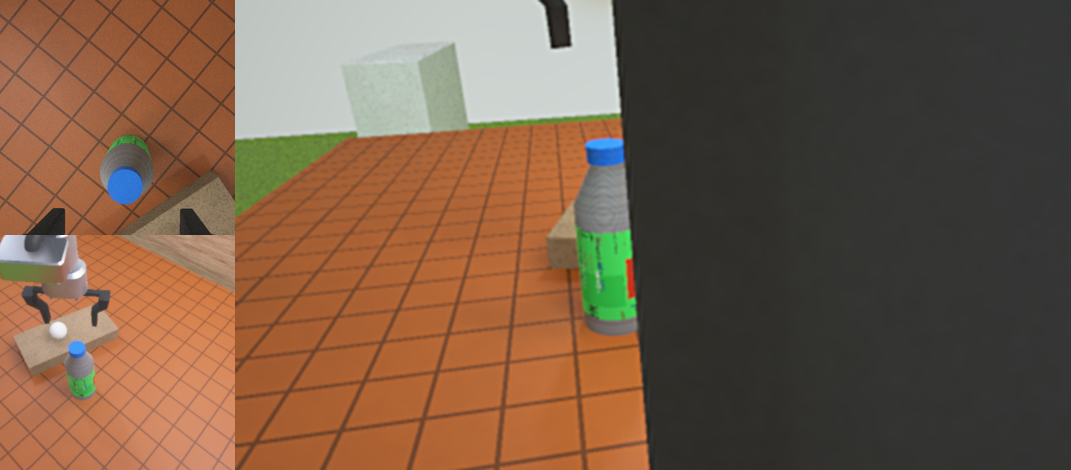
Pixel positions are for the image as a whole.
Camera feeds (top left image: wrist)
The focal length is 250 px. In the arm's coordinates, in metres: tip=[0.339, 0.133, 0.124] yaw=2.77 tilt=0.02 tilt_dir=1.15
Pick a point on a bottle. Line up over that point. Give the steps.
Bottle: pixel (127, 169)
Spot straight below the gripper: (126, 184)
Gap right in the image ≈ 0.001 m
Gap up in the image ≈ 0.013 m
Image right, in the arm's axes = (cos(yaw), sin(yaw)) = (cos(2.77), sin(2.77)) = (-0.932, 0.363)
Image up, in the arm's axes = (-sin(yaw), cos(yaw)) = (-0.363, -0.932)
Move = gap right × image right + gap up × image up = 0.001 × (-0.932, 0.363) + 0.013 × (-0.363, -0.932) = (-0.006, -0.012) m
Goal = tip + move = (0.339, 0.133) + (-0.006, -0.012) = (0.333, 0.121) m
Distance to move = √((-0.006)² + (-0.012)²) = 0.013 m
Lined up already (within 0.02 m)? 0.013 < 0.02, so yes
